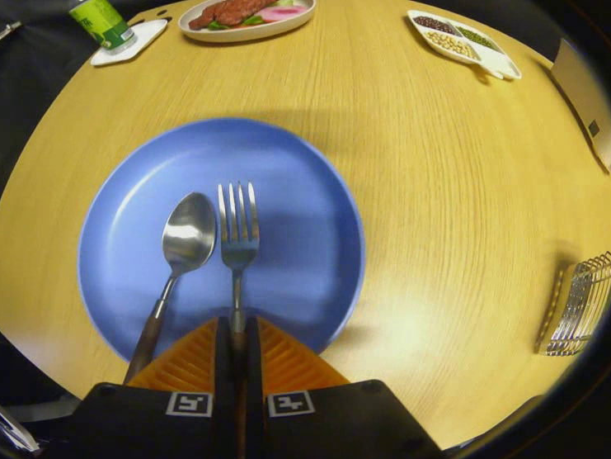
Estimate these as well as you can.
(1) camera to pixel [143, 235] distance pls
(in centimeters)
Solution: 18.3
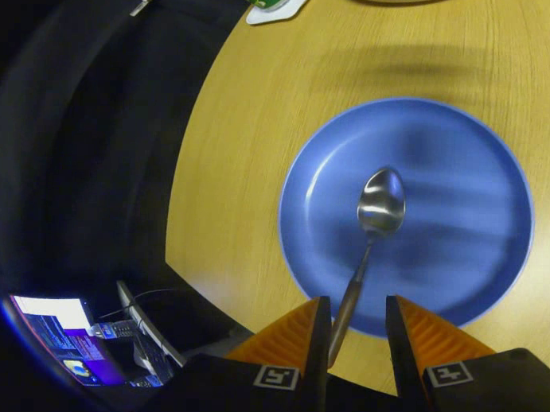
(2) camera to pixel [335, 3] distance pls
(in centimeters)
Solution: 26.0
